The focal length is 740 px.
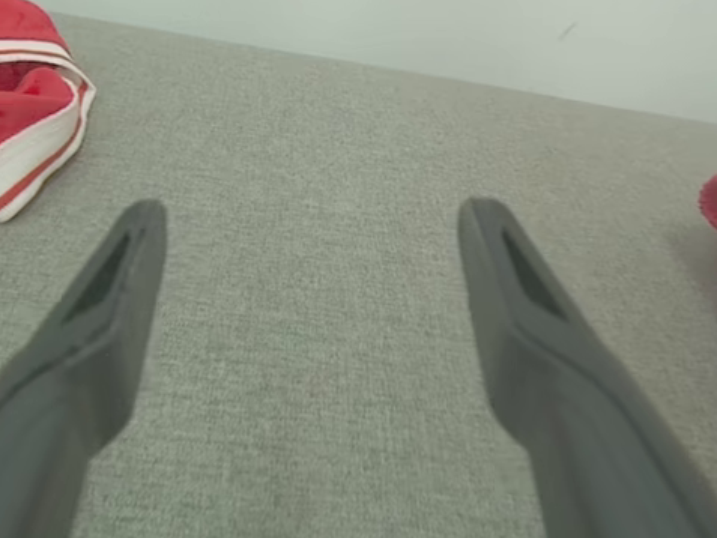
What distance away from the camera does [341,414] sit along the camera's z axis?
0.222 m

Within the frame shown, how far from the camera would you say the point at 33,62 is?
0.297m

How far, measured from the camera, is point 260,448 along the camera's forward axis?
208 millimetres

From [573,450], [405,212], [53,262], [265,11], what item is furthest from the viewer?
[265,11]

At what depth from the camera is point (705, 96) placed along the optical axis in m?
0.671

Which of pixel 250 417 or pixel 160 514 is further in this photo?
pixel 250 417

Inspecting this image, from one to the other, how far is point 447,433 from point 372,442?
2.4 centimetres

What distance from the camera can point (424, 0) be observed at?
59.5 cm

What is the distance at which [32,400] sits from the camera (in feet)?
0.243

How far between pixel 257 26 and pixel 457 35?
17.1cm

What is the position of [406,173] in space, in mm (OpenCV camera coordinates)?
(22, -44, 333)

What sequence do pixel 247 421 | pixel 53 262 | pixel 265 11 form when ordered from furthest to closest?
1. pixel 265 11
2. pixel 53 262
3. pixel 247 421

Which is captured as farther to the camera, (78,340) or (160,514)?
(160,514)

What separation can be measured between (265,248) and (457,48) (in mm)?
417

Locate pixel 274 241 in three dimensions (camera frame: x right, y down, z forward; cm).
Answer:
(-3.2, -1.1, 27.4)

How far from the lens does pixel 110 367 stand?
85 mm

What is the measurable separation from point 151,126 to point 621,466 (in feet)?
0.942

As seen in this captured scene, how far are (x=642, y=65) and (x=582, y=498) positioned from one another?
651 millimetres

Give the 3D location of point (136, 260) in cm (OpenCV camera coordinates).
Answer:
(-2.9, -0.1, 9.5)

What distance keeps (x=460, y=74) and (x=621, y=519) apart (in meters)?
0.603

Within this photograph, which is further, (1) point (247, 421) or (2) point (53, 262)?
(2) point (53, 262)

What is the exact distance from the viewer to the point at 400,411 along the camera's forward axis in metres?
0.228

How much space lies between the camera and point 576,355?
0.271ft
